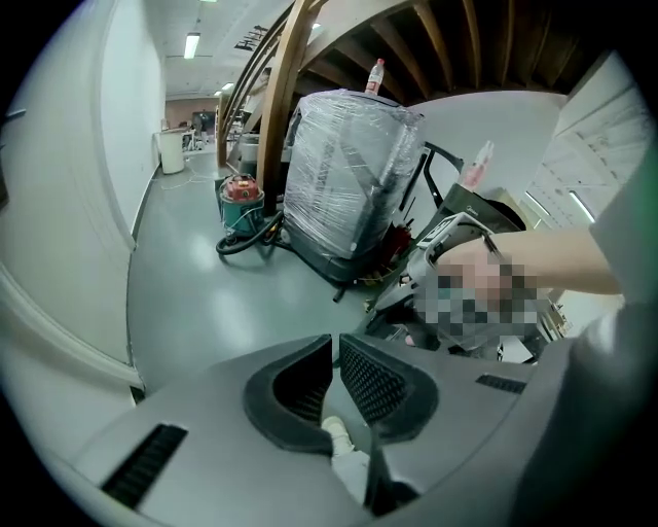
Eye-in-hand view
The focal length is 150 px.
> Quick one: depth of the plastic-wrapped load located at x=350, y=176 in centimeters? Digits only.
68.1
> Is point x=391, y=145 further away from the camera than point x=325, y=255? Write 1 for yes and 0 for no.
0
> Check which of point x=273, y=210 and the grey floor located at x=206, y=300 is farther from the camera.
point x=273, y=210
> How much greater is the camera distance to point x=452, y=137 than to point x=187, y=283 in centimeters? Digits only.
35.0
